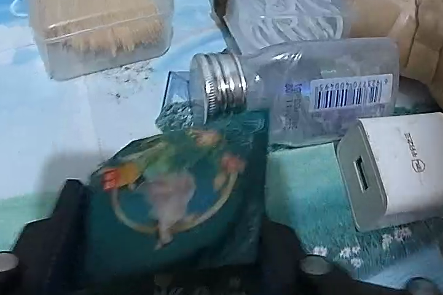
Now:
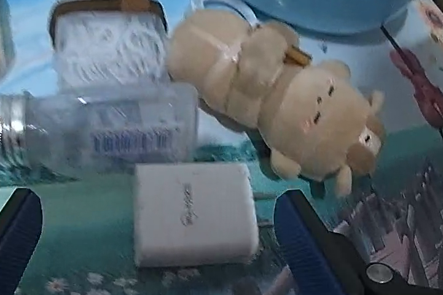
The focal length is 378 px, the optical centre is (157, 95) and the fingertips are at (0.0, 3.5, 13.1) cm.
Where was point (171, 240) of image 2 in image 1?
[409, 187]
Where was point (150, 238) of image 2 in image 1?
[393, 187]
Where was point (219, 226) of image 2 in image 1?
[442, 170]
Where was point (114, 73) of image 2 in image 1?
[297, 35]
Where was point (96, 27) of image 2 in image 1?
out of view
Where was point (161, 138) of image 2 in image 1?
[373, 91]
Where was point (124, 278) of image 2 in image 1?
[348, 248]
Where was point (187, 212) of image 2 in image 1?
[415, 159]
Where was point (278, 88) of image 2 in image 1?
out of view
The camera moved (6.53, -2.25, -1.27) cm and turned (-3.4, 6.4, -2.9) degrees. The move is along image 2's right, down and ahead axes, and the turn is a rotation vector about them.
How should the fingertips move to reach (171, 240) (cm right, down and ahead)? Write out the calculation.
Match in image 1: (409, 187)
Lens distortion: too large to triangulate
Depth by eye ≈ 12.5 cm
Right of the camera ≈ 0.5 cm
Down from the camera ≈ 5.1 cm
Offset = (right, down, depth) - fingertips = (0.5, 5.1, 12.5) - (0.0, 3.5, 13.1) = (0.5, 1.6, -0.6) cm
Between the fingers? maybe
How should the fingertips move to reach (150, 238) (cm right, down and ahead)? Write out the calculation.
Match in image 1: (393, 187)
Lens distortion: too large to triangulate
Depth by eye ≈ 12.4 cm
Right of the camera ≈ -0.2 cm
Down from the camera ≈ 5.0 cm
Offset = (right, down, depth) - fingertips = (-0.2, 5.0, 12.4) - (0.0, 3.5, 13.1) = (-0.2, 1.5, -0.7) cm
Between the fingers? maybe
